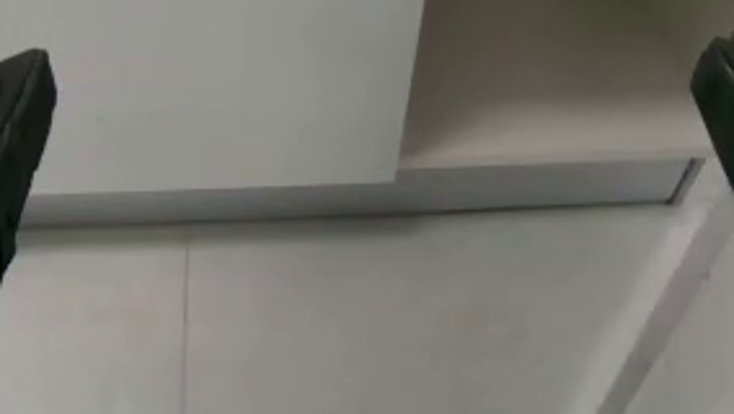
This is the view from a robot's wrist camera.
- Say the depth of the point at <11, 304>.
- 0.820 m
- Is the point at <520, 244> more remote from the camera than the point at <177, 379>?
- yes
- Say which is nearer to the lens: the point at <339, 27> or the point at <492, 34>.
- the point at <339, 27>
